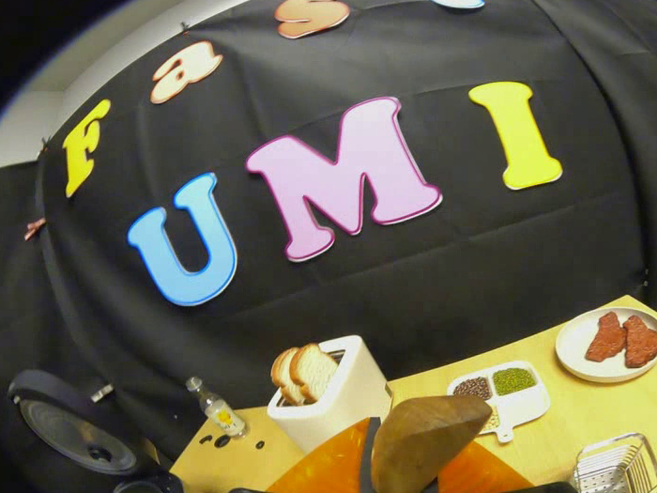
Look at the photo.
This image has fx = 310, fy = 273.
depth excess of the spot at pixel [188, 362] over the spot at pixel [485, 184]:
0.140 m.
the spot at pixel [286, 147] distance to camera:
0.660 m.
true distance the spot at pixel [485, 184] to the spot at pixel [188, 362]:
0.947 m.
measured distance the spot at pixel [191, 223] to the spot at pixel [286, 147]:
0.310 m.
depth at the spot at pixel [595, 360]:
0.313 m.
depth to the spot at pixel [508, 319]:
0.617 m.
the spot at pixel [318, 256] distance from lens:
0.669 m.
